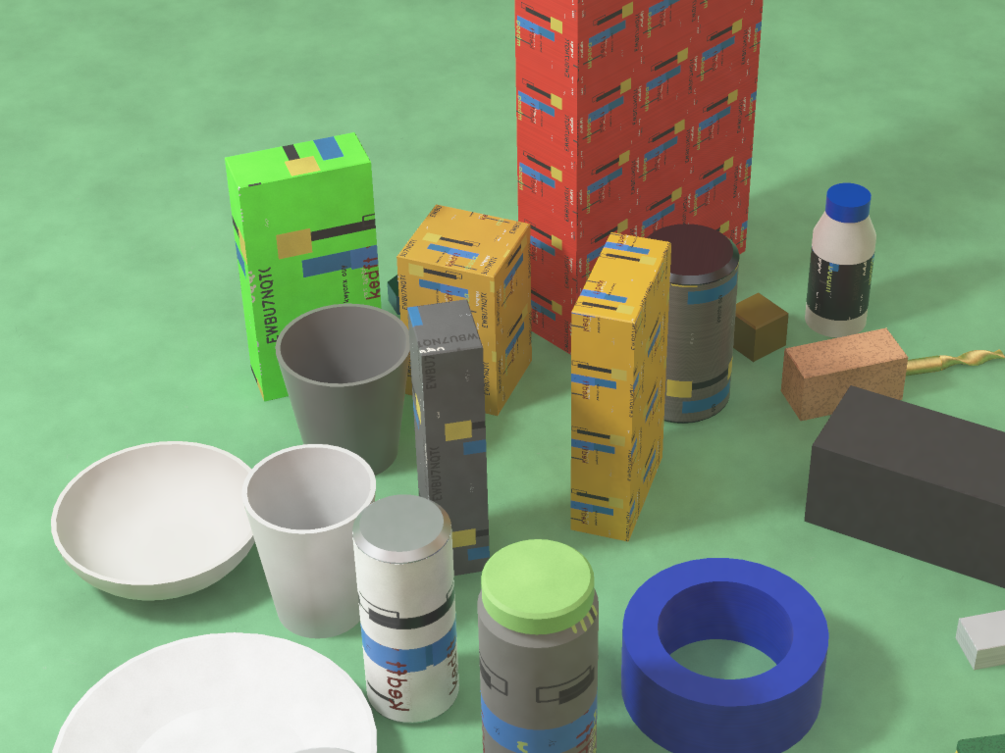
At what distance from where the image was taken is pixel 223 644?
1.143 meters

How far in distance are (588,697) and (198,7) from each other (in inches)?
38.05

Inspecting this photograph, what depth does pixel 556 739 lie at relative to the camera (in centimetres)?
103.3

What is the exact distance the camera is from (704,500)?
1264 mm

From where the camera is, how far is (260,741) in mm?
1109

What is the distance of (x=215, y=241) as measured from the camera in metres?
1.501

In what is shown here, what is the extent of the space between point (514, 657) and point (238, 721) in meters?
0.207

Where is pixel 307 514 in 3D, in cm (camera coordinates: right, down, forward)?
(-11.7, 8.3, 118.8)

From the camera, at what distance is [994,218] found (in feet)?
4.941

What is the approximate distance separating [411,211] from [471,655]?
471mm

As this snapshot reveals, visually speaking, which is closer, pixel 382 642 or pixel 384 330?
pixel 382 642

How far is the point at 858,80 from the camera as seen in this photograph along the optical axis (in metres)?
1.669

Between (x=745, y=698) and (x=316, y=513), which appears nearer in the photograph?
(x=745, y=698)

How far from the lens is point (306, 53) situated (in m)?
1.723

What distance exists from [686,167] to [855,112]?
0.314 meters

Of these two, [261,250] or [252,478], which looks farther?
[261,250]

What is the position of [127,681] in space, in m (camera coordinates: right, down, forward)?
(-0.213, 0.174, 1.124)
